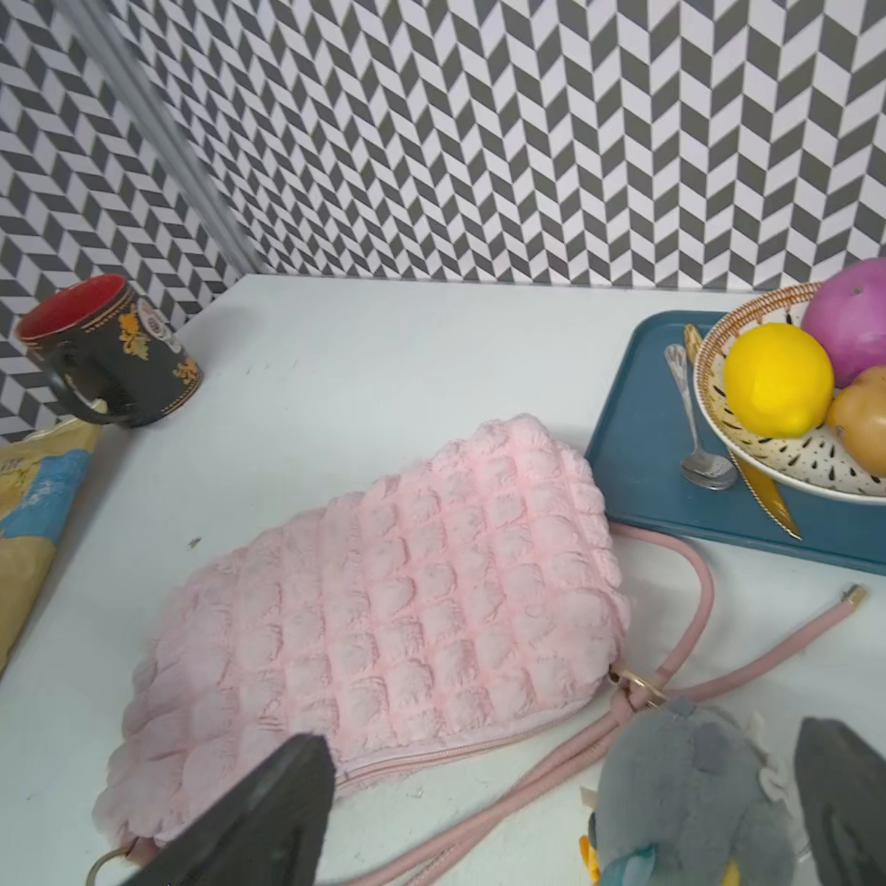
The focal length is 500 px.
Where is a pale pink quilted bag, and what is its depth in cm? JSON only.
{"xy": [412, 625], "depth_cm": 26.1}
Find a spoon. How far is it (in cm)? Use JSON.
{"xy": [707, 469], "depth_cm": 32.5}
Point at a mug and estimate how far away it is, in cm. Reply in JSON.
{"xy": [102, 342], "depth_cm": 46.3}
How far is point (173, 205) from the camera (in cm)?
65.5
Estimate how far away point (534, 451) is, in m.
0.305
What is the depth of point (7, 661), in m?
0.357
